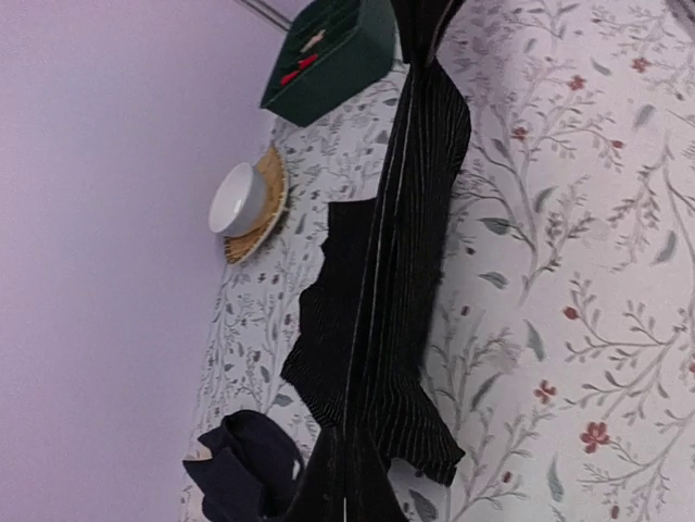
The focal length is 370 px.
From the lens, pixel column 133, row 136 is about 54 centimeters away.
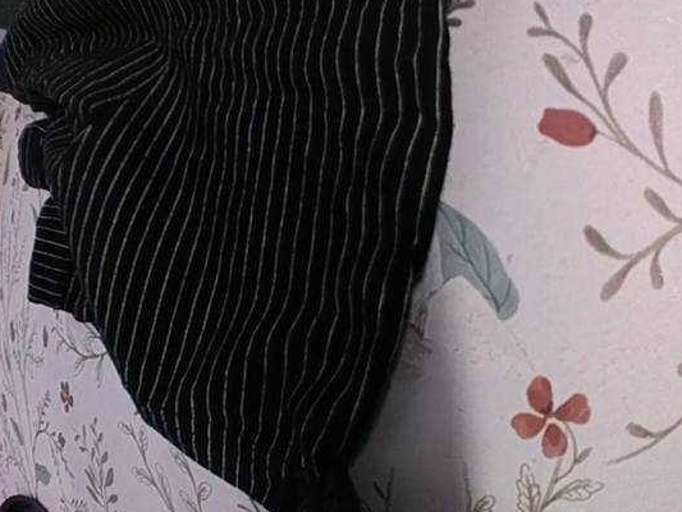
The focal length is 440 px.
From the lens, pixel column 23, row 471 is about 23 centimeters away.
